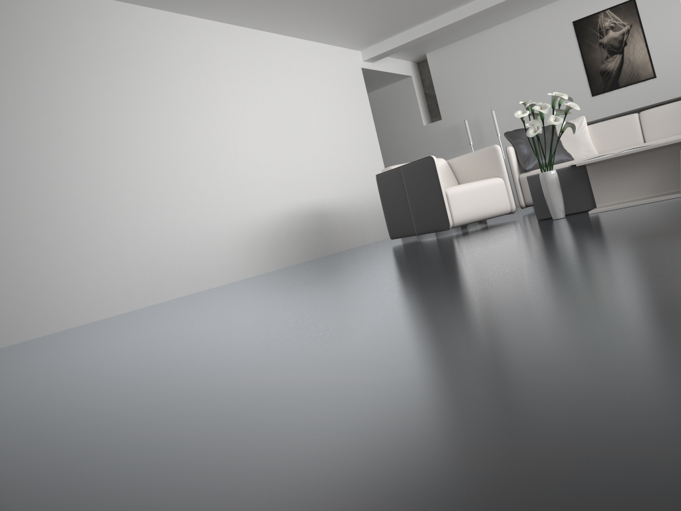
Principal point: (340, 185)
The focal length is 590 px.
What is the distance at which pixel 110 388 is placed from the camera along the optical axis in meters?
1.41

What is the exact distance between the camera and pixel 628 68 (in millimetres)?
7175

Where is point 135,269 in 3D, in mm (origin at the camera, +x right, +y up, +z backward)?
(-1555, -636, -4439)

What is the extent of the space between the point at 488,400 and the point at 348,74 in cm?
693

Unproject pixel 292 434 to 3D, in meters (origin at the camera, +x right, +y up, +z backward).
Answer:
(-0.06, -0.33, -0.77)

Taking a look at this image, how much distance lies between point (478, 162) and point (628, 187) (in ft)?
5.52

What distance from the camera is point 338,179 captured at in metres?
6.78

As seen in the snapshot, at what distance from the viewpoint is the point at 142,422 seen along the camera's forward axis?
102cm

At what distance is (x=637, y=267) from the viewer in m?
1.42

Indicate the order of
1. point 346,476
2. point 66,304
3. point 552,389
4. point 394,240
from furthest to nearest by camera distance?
point 394,240, point 66,304, point 552,389, point 346,476

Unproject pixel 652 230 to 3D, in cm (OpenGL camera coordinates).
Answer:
(110, -16, -206)

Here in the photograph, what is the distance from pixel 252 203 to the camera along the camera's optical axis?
5582mm

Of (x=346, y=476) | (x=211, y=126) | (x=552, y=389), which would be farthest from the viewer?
(x=211, y=126)

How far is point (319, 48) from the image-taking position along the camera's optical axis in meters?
7.08

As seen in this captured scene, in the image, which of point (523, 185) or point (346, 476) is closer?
point (346, 476)

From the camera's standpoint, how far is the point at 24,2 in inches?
166

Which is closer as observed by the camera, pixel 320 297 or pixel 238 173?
pixel 320 297

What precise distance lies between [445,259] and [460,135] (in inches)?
237

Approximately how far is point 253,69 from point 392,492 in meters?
5.75

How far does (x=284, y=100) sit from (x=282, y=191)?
1.04 metres

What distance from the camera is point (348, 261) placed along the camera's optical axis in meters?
4.40

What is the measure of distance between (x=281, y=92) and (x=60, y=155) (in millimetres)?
2657
